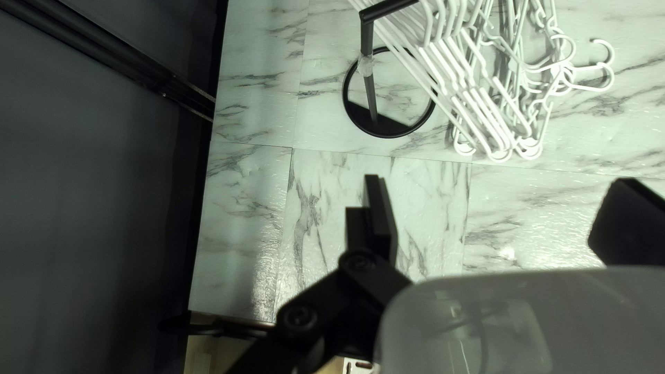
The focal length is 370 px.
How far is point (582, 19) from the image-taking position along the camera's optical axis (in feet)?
2.013

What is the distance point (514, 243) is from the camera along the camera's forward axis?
60.7 centimetres

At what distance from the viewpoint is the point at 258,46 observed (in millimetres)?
697

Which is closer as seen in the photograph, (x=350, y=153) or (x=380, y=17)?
(x=380, y=17)

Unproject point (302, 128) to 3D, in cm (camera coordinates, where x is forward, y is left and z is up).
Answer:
(67.4, 5.6, 12.0)

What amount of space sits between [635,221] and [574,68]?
595mm

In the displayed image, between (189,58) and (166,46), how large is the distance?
0.076m

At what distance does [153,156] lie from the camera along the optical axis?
2.355 feet

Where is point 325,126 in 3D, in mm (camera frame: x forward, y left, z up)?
(668, 16, 123)

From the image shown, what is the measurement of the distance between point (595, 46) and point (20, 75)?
0.818 metres

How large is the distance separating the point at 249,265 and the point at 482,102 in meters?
0.463

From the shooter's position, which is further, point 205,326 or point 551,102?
point 205,326

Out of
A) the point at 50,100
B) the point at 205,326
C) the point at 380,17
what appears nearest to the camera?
the point at 380,17

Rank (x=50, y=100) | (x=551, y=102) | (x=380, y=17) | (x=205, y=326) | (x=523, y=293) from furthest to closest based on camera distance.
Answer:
(x=205, y=326), (x=551, y=102), (x=50, y=100), (x=380, y=17), (x=523, y=293)

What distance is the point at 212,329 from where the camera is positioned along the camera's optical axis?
648mm

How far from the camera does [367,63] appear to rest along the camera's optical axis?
39.2 centimetres

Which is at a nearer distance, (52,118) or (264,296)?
(52,118)

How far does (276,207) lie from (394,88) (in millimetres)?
291

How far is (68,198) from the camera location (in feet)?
1.767

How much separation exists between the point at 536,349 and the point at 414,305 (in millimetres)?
23

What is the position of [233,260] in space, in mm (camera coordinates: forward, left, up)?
(676, 178, -114)

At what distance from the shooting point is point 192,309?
681 millimetres

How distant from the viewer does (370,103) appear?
0.531 m
